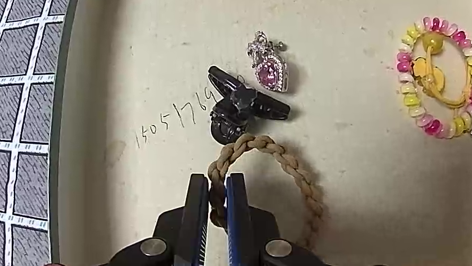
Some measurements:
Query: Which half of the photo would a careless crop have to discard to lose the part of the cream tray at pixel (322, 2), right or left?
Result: Right
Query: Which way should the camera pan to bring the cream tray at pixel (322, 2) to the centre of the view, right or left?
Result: Right
